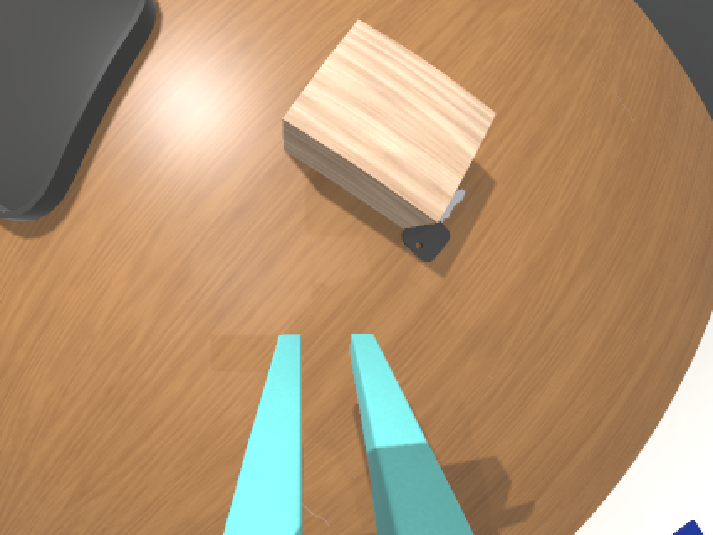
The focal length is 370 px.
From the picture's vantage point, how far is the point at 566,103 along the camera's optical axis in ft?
0.695

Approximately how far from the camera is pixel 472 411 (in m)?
0.207

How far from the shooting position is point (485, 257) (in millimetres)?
203

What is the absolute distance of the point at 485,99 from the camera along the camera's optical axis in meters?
0.199

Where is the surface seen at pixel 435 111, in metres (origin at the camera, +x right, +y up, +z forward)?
(0.035, 0.065, 0.145)

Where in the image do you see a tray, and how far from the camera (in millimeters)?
(24, 79), 141 millimeters

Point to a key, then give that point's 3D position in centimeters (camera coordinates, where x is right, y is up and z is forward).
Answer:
[430, 235], at (3.9, 1.7, 19.2)

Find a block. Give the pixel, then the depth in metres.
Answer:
(386, 128), 0.141 metres

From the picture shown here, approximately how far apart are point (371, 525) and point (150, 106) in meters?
0.290

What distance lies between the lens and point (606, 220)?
22.2 centimetres

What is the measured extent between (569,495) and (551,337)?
0.156m

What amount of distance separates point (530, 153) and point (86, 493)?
0.366 meters

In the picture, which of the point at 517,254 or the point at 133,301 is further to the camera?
the point at 517,254

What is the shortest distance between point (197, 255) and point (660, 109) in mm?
394

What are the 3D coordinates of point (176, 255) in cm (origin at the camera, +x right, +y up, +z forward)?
(-9.1, 0.5, 17.2)

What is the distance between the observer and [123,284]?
16.7 cm

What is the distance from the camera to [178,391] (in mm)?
175

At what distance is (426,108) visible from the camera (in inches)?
5.66
